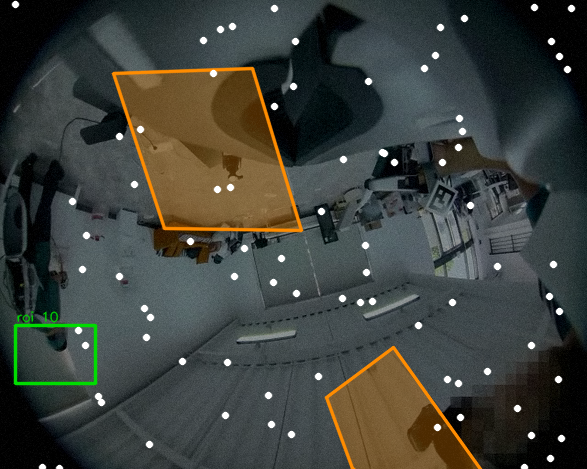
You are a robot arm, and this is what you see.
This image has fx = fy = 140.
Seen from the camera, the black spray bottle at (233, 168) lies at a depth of 1.5 ft.
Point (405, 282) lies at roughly 13.0 ft from the camera.
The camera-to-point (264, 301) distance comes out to 14.5 ft.
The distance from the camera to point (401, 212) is 12.1 ft.
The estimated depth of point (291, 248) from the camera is 15.2 ft.
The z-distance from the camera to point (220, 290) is 13.0 ft.
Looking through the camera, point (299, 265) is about 14.8 ft away.
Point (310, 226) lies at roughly 14.9 ft from the camera.
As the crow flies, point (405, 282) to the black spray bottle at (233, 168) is 18.7 ft.
